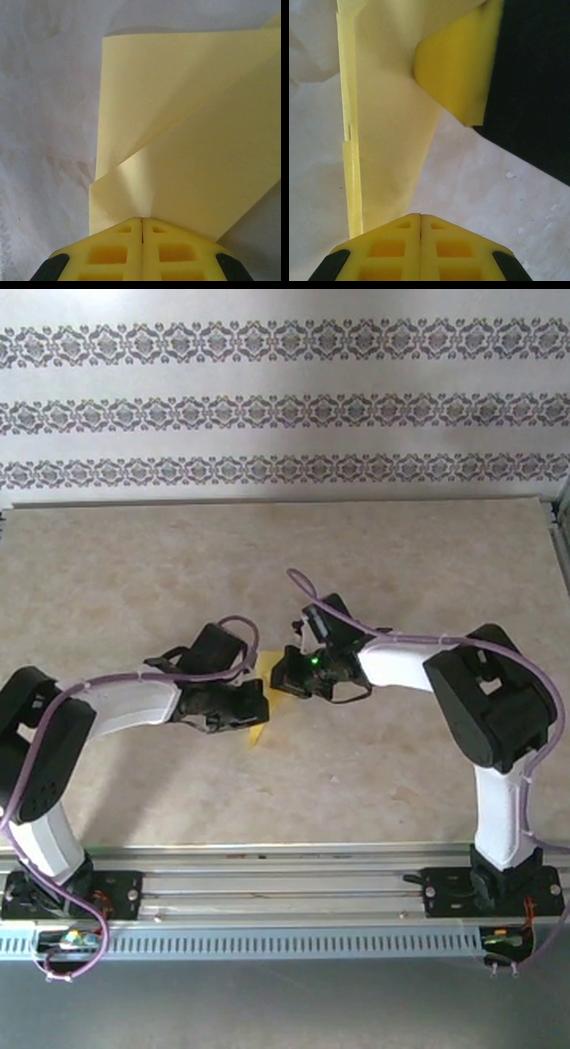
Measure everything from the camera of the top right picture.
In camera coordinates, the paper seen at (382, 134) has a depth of 9 centimetres.
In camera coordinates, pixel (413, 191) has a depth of 11 centimetres.
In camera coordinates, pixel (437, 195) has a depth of 12 centimetres.
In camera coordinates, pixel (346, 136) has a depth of 9 centimetres.
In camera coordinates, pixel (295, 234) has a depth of 8 centimetres.
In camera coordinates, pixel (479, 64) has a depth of 6 centimetres.
